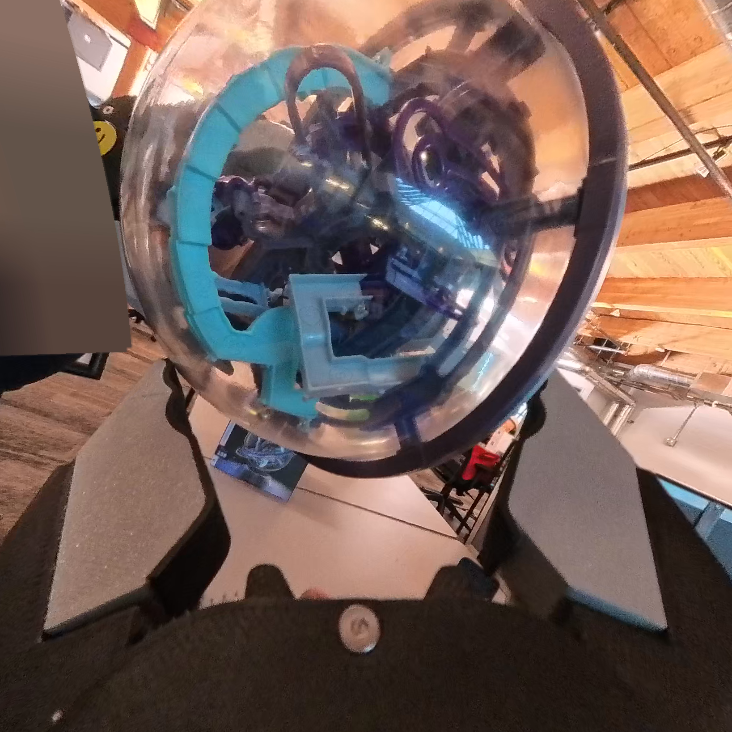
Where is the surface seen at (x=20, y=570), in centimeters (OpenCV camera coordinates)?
(-5.7, 3.4, 5.7)

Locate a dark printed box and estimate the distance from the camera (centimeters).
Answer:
(257,462), 69.8 centimeters

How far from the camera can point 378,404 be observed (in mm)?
98

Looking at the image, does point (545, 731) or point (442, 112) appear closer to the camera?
point (545, 731)

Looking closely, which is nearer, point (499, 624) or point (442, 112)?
point (499, 624)

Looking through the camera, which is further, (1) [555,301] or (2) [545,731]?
(1) [555,301]

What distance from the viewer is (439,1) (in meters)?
0.09

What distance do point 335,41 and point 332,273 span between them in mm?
56

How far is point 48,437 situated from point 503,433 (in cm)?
325.0

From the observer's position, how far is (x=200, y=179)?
0.09m

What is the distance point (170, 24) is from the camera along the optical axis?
420.4cm

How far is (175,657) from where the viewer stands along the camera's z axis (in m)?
0.04

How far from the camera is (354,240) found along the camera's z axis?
0.10 metres

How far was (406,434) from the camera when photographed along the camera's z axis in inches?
3.88

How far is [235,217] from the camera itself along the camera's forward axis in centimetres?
9.7

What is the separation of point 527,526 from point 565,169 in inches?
3.00

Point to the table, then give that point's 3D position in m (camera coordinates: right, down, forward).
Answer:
[346, 532], at (-0.037, 0.336, 0.709)

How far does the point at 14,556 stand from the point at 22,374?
32.7 centimetres

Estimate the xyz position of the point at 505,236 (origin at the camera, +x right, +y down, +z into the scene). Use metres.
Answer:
(0.033, -0.031, 0.088)
